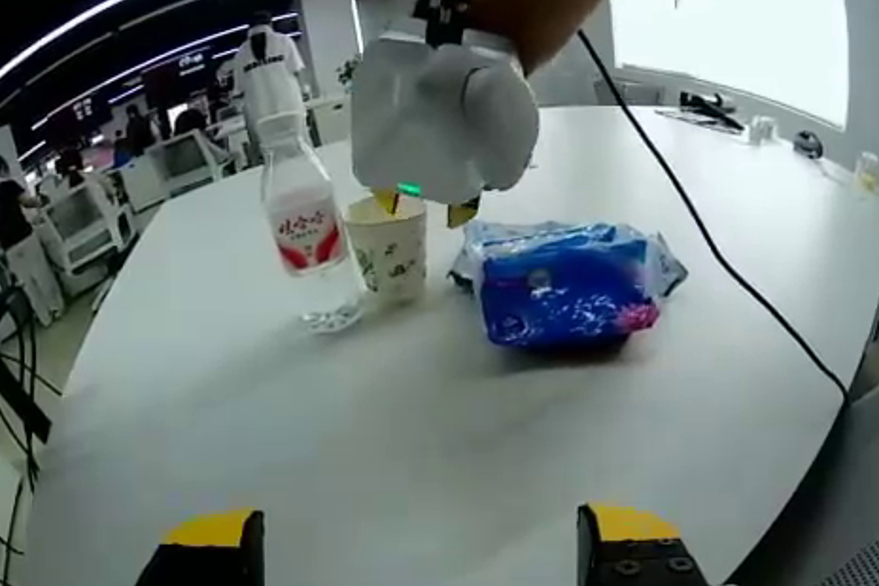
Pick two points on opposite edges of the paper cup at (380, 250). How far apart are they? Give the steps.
Physical span: about 5.4 cm
Endpoints: (356, 250), (424, 250)
Span in the image = 424 - 356 = 68 px
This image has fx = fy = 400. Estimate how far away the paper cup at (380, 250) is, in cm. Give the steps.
Depth = focal length * physical span / span in the image = 400 * 5.4 / 68 = 31.8 cm
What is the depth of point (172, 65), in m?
2.09
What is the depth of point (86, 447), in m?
0.25
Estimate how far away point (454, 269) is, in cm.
34.1
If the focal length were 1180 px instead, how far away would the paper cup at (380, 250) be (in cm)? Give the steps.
Depth = focal length * physical span / span in the image = 1180 * 5.4 / 68 = 93.7 cm
